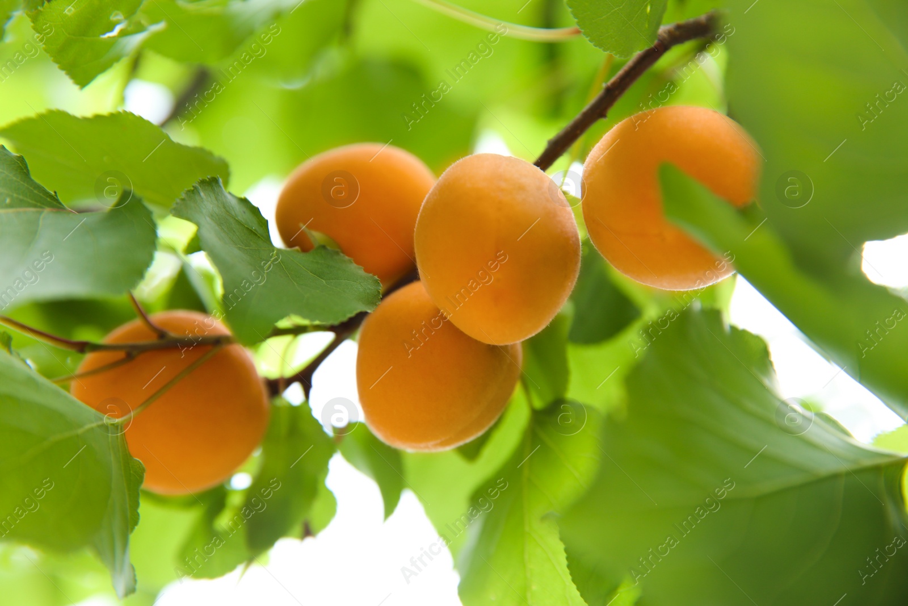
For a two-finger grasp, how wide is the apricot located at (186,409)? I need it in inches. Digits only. 1.9
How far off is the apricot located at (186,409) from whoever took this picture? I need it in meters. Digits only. 0.232
